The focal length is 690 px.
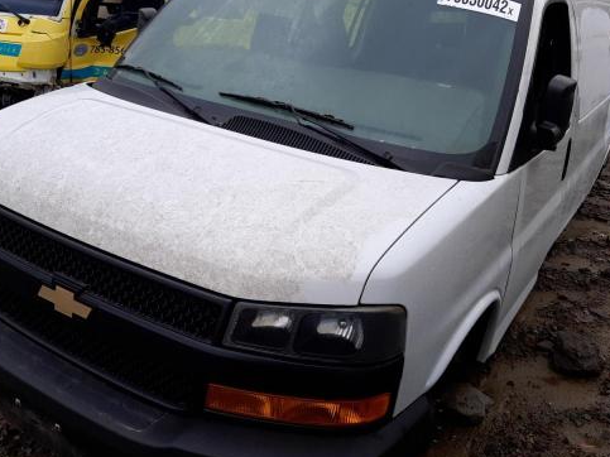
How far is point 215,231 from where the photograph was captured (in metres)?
2.04

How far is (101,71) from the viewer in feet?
19.2

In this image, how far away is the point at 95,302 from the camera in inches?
84.1

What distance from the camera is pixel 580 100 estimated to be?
12.6ft

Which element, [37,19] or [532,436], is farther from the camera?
[37,19]

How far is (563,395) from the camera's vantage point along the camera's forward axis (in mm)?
3688

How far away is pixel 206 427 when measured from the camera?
2037 mm

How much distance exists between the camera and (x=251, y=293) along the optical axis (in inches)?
76.2

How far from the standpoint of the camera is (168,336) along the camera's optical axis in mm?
2010

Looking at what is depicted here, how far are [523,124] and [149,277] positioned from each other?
162cm

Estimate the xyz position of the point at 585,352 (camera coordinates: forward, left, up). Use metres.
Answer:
(3.90, -1.58, -0.70)

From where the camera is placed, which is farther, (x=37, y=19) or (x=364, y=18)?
(x=37, y=19)

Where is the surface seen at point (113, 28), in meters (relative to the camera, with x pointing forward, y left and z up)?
(5.73, 1.61, 1.68)

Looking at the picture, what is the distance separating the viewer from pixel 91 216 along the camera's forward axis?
2.17 meters

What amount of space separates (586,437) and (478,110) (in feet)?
5.78

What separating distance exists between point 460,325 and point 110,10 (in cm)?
471

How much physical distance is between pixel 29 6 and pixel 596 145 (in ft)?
15.4

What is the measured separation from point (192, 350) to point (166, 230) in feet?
1.20

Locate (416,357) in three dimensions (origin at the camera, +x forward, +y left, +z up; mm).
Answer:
(2132, -343, -399)

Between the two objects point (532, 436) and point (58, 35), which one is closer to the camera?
point (532, 436)

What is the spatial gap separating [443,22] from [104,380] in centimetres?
196

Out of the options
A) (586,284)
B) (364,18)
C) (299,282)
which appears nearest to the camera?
(299,282)

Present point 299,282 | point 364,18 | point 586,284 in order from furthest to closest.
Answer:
point 586,284 > point 364,18 > point 299,282
